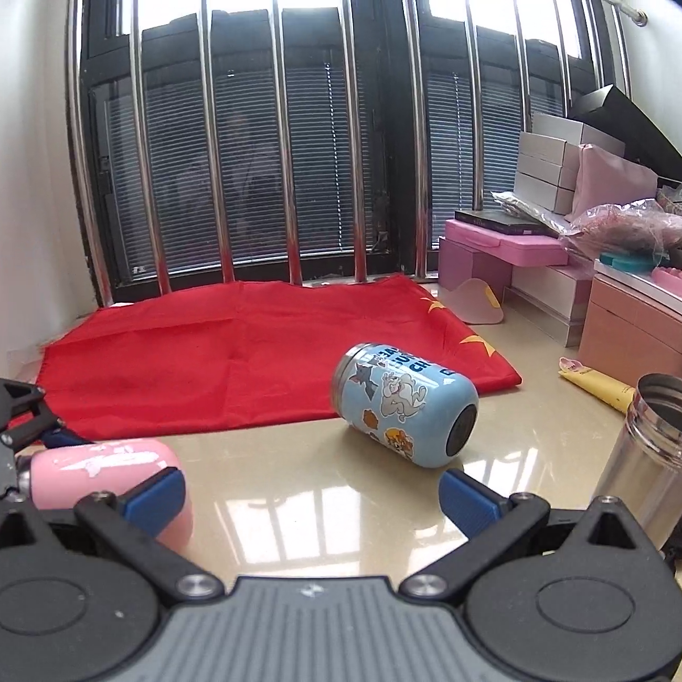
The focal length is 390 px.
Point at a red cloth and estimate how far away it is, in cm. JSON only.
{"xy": [249, 356], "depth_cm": 48.5}
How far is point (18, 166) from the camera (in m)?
0.49
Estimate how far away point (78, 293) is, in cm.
74.8
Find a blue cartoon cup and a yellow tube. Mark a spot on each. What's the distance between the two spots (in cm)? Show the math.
Blue cartoon cup: at (406, 414), depth ≈ 28.4 cm
Yellow tube: at (595, 385), depth ≈ 37.8 cm
Offset across the image ≈ 26.4 cm
Depth offset = 37.8 - 28.4 = 9.4 cm
Total distance = √(offset across the image² + depth offset²) = √(26.4² + 9.4²) = 28.0 cm
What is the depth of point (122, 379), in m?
0.45
